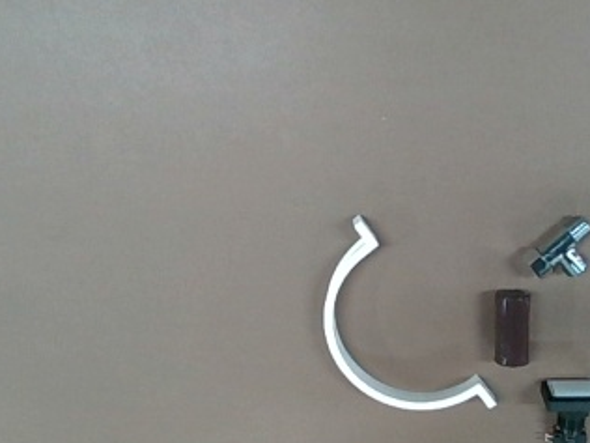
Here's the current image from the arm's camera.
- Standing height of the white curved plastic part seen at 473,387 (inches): 0.8
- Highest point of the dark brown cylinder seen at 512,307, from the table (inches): 0.9
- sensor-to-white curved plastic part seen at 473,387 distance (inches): 24.7
